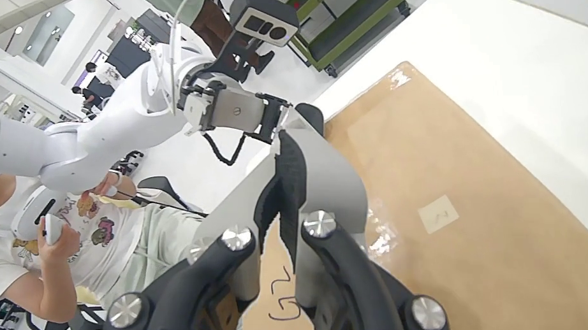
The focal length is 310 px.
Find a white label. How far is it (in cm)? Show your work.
Location: (439, 212)
Edges: (423, 222), (453, 205)
Size in pixels = √((453 − 423)² + (222 − 205)²) = 34 px
Physical size ≈ 2.0 cm
Distance from the camera = focal length × physical size ÷ size in pixels = 310 × 2.0 ÷ 34 = 18.2 cm
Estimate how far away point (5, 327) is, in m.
3.23
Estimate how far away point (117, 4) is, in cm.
573.4
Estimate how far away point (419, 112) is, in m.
0.23
